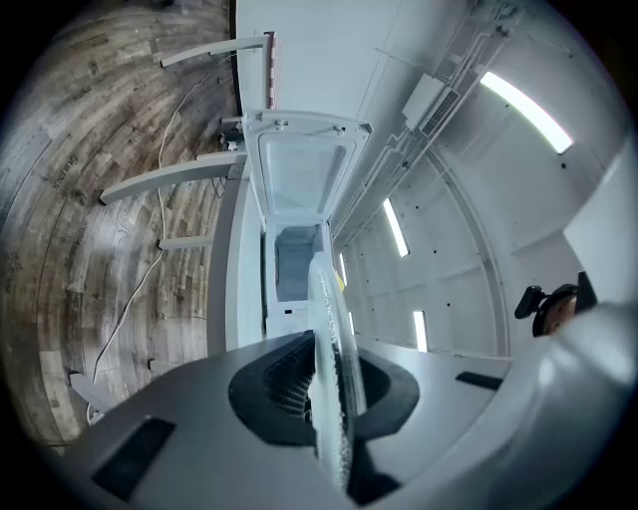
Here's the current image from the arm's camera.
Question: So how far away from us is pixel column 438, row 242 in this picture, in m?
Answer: 2.452 m

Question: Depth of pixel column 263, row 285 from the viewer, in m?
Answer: 0.490 m

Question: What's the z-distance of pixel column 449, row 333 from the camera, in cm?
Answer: 210.5 cm

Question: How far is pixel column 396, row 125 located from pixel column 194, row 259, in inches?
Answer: 153.4 in

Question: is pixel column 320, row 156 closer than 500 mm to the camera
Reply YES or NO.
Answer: YES

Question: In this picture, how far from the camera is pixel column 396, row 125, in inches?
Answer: 88.0 in

